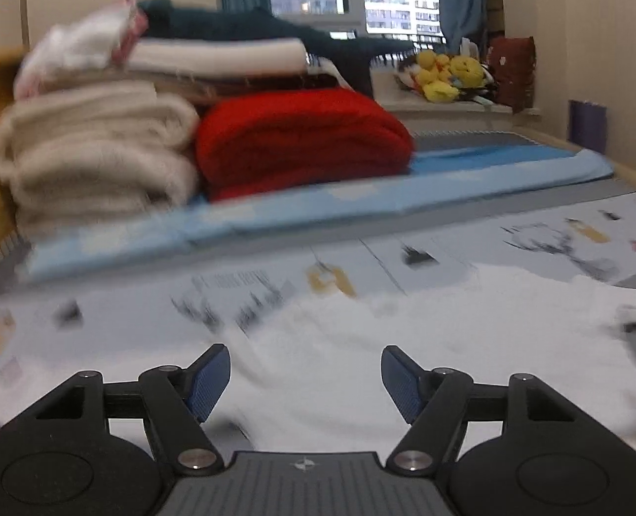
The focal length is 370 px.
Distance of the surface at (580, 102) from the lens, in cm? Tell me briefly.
Estimated at 125.7 centimetres.
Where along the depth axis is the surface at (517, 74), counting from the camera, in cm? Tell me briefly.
About 140.4 centimetres from the camera.
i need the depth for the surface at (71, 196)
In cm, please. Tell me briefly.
I'd say 79.0 centimetres.
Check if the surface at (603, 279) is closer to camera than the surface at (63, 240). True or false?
true
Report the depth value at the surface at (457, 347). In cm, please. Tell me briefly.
The surface at (457, 347) sits about 44.1 centimetres away.
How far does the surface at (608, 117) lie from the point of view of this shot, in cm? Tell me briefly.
It's roughly 124.8 centimetres from the lens.
